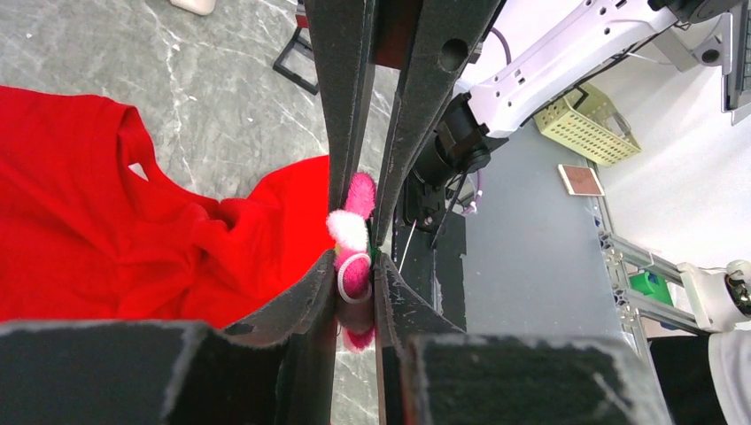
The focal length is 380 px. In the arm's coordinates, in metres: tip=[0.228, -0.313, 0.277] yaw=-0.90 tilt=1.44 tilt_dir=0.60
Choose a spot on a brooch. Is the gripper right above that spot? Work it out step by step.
Brooch: at (352, 232)
Where the gripper would land: (231, 361)
Gap right in the image ≈ -0.013 m (as if seen from straight overhead; perspective puts the point's pixel right of the landing spot)
Gap up in the image ≈ -0.001 m
Image right, in the arm's axes = (cos(yaw), sin(yaw)) = (cos(-0.90), sin(-0.90)) = (0.622, -0.783)
Image up, in the arm's axes = (-sin(yaw), cos(yaw)) = (0.783, 0.622)
Move = gap right · image right + gap up · image up = -0.013 · (0.622, -0.783) + (-0.001) · (0.783, 0.622) = (-0.009, 0.010) m
Goal = tip + move = (0.228, -0.313) + (-0.009, 0.010) = (0.219, -0.303) m
Length of the move = √((-0.009)² + 0.010²) = 0.013 m
Lined up (within 0.02 m)? 0.013 < 0.02, so yes
